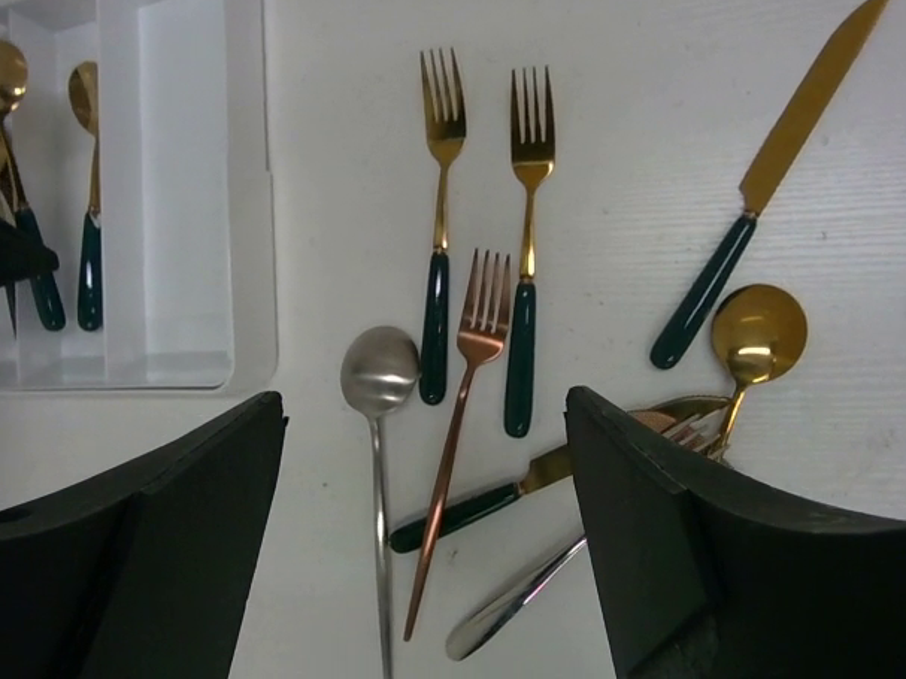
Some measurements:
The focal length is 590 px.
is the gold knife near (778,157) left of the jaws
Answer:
No
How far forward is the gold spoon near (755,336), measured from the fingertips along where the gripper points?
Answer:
8.9 cm
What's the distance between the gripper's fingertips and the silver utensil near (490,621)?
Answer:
22.3 cm
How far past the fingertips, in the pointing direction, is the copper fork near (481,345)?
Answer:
11.5 cm
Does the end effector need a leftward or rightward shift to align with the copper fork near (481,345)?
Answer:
Right
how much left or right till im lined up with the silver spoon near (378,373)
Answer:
3.1 cm left
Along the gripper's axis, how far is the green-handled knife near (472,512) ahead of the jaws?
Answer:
4.5 cm
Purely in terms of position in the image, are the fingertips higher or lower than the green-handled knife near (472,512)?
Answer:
Higher
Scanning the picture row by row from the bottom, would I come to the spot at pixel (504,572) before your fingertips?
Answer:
Yes
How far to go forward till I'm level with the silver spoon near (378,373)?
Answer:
11.1 cm
